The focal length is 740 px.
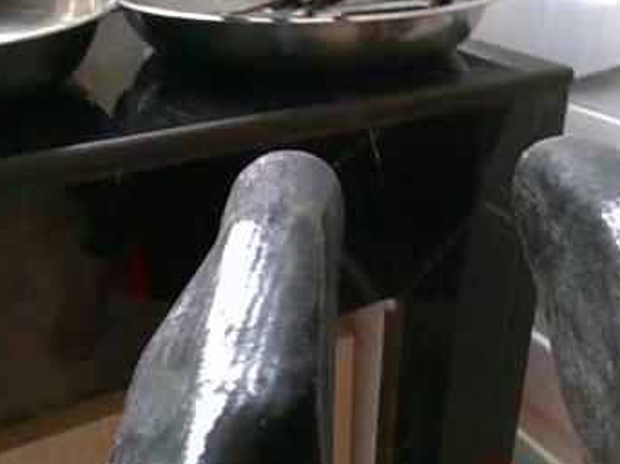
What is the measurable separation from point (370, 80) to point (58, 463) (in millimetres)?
209

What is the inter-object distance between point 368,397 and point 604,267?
12.98 inches

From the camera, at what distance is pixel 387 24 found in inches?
10.92

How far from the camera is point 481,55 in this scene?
34.9 cm

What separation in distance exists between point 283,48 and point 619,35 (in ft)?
0.616

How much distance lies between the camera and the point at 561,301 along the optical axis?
3.17 inches

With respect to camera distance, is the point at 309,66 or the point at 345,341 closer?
the point at 309,66

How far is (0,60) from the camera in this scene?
232mm

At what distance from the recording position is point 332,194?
0.289ft

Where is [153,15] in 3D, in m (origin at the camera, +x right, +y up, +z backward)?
(-0.063, 0.087, -0.284)

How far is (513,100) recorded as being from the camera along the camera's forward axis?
0.326m

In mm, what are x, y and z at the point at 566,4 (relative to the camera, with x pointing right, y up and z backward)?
(140, 124, -381)

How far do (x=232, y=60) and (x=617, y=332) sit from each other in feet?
0.806

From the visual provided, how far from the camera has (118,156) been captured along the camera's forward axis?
24.5cm

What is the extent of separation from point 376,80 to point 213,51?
0.227ft

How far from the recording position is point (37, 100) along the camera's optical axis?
0.890ft

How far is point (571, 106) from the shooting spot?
39.7cm

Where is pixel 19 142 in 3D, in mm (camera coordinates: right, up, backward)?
(-98, 30, -240)

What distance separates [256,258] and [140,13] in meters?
0.247

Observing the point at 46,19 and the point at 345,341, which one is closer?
the point at 46,19
